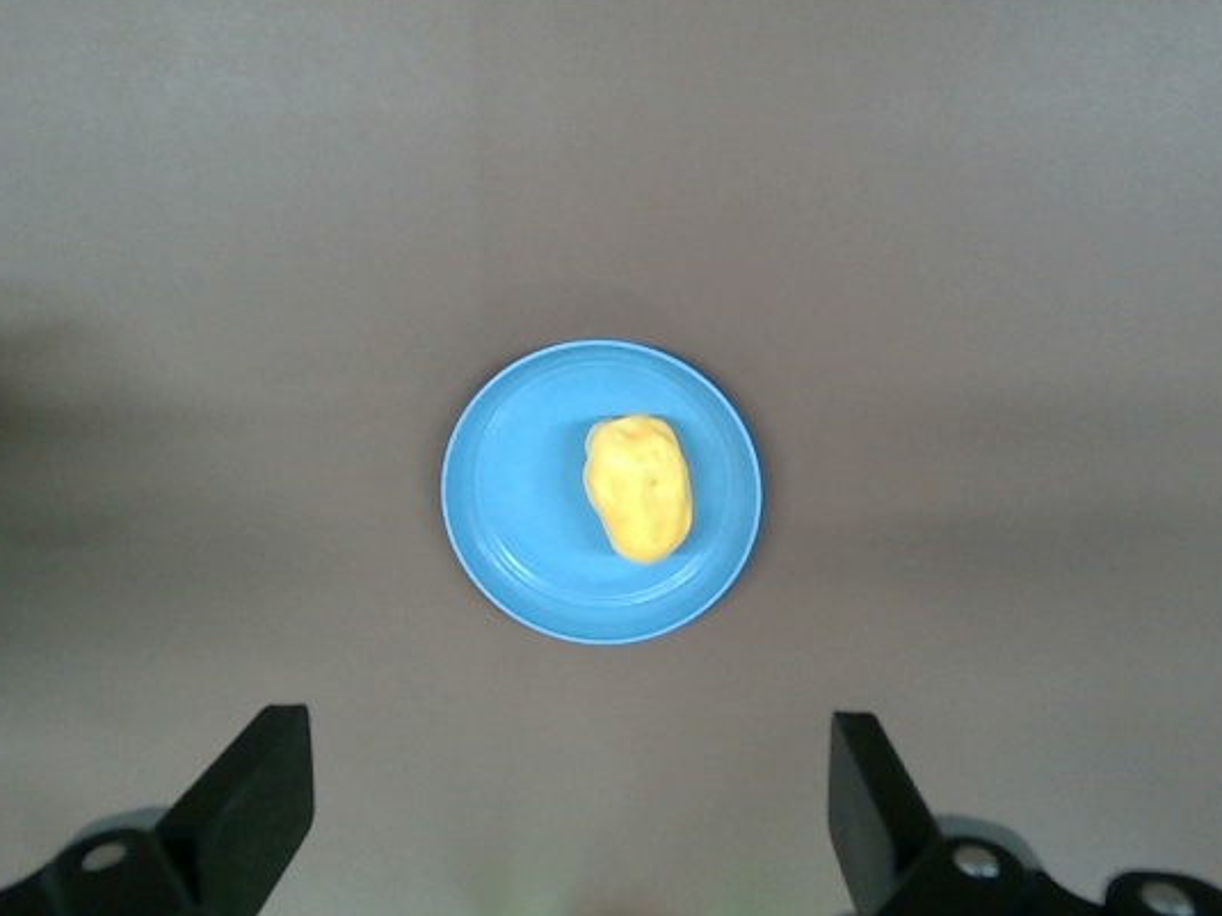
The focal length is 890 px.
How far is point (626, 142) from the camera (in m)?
0.519
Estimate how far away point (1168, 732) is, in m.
0.593
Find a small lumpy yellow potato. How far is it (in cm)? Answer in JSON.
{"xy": [638, 480], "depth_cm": 50.9}
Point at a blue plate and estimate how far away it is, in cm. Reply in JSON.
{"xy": [526, 533], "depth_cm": 56.8}
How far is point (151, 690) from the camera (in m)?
0.612
